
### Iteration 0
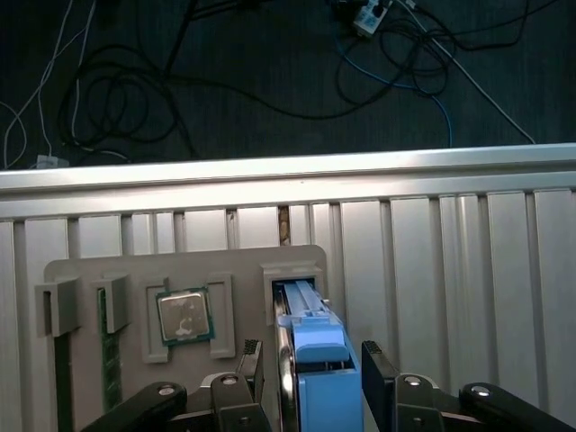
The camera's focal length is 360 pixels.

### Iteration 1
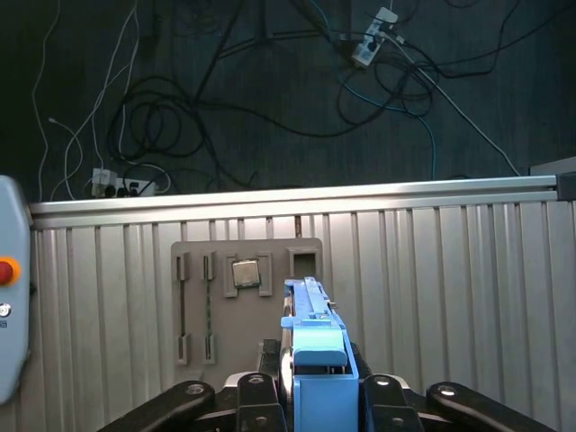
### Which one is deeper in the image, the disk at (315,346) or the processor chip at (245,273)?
The processor chip

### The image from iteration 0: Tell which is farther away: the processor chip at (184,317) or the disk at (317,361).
The processor chip

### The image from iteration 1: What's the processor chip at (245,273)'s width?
34 mm

